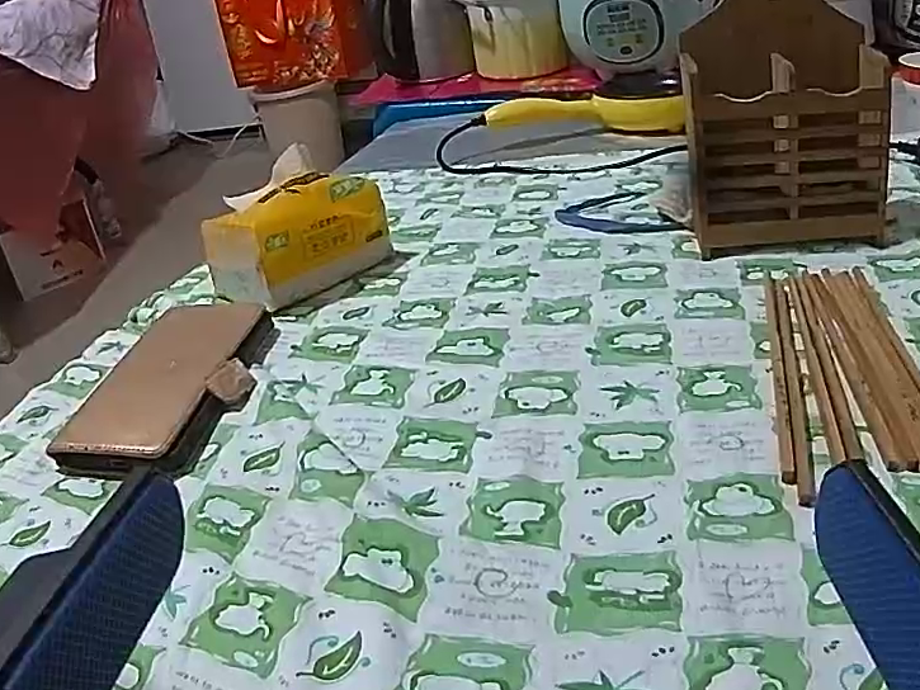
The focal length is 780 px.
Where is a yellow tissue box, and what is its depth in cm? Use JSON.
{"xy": [298, 246], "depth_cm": 54.1}
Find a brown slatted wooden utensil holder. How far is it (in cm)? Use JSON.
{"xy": [787, 145], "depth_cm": 51.5}
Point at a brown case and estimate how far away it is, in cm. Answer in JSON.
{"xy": [159, 392], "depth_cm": 41.1}
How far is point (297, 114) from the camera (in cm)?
217.3
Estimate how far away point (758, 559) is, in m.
0.275
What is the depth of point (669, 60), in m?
1.123
